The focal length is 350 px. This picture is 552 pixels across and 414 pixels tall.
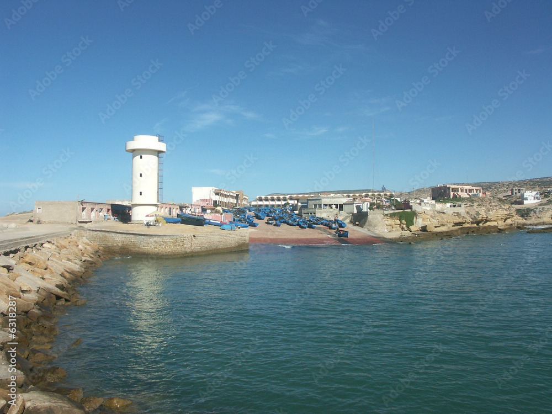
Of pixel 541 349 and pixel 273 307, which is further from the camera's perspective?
pixel 273 307

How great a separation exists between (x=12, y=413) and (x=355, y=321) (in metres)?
12.0

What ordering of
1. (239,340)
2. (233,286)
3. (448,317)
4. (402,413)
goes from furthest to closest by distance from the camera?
1. (233,286)
2. (448,317)
3. (239,340)
4. (402,413)

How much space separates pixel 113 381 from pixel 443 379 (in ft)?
31.1

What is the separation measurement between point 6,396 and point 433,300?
59.4 feet

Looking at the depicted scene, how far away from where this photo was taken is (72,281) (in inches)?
837

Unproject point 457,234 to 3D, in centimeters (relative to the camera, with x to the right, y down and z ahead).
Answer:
(3153, 474, 6038)

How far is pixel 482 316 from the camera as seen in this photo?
1586cm

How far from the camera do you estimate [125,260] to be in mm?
31406

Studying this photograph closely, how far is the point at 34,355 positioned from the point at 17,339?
73 centimetres

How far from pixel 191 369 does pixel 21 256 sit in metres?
15.6

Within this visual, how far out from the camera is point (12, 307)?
1248 centimetres

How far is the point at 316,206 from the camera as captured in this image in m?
79.2

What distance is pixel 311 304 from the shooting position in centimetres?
1791

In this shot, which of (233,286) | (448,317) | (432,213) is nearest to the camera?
(448,317)

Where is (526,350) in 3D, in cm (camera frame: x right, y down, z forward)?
(873, 500, 1215)

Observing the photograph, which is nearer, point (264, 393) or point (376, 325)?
point (264, 393)

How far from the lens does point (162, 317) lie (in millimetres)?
15578

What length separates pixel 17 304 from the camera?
1281cm

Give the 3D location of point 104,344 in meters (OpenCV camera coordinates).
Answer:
(-6.09, 4.89, 12.37)

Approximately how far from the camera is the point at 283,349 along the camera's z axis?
1218 centimetres

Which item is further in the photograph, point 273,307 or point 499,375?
point 273,307

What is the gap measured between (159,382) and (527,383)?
10.6 metres
